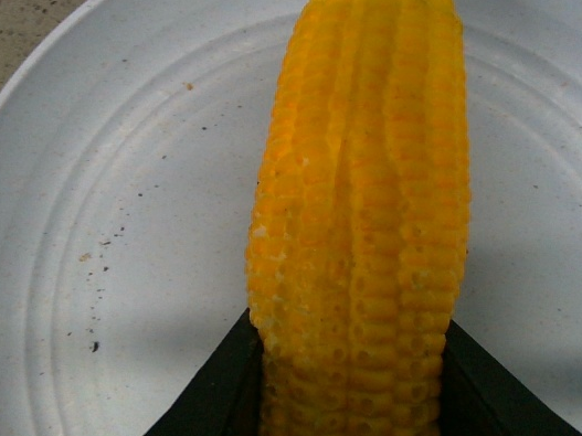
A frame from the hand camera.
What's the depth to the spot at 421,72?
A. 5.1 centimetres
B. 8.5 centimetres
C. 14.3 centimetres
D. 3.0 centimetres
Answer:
B
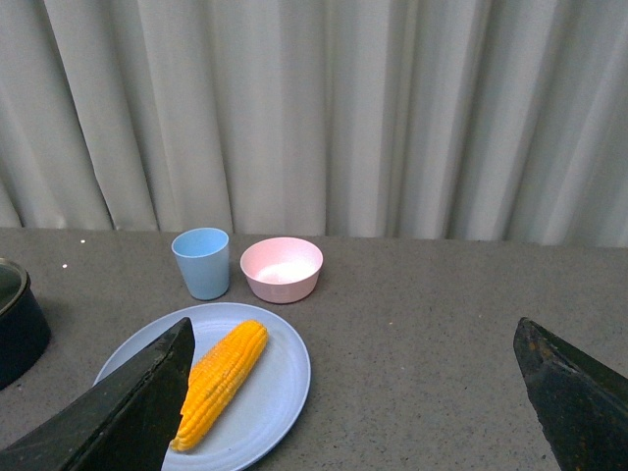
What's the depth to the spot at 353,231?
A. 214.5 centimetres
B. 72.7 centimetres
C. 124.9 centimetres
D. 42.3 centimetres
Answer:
B
